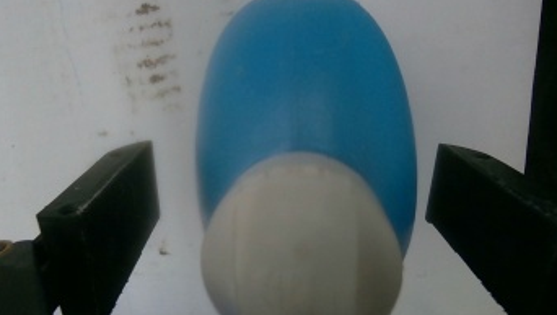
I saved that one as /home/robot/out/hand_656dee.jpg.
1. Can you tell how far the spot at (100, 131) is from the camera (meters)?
Approximately 0.253m.
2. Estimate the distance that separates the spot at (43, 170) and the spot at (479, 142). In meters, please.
Approximately 0.317m.
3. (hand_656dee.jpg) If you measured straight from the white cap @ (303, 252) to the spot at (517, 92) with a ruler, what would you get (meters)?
Approximately 0.231m.
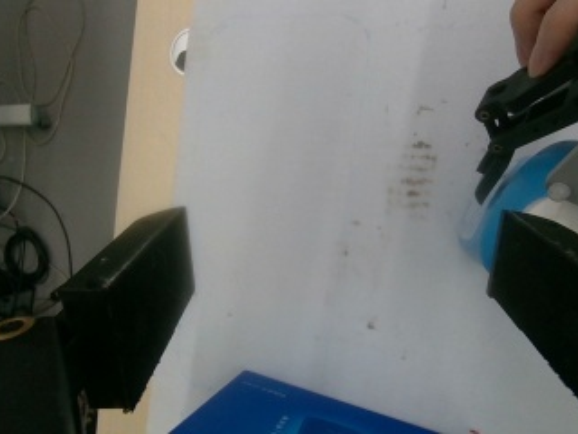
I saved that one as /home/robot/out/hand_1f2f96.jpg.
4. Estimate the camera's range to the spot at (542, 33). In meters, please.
Approximately 0.165m.
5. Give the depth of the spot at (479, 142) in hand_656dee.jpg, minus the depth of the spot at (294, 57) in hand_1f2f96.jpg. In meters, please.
-0.162m.
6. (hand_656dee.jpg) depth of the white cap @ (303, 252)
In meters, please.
Approximately 0.051m.
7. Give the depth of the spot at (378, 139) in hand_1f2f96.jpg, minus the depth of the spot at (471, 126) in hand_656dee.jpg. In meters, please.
0.141m.
